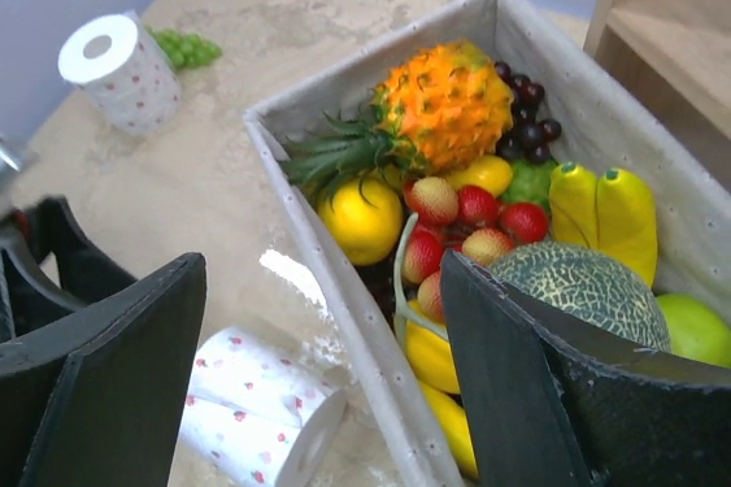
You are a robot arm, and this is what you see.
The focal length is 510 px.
What forward advance puts the fingertips level with the cream-wrapped paper towel roll at (261, 417), in millimetres? Leave out the unit.
=> 39
If you want to line up with the cream-wrapped paper towel roll at (261, 417), is it a left or a right move?
=> left
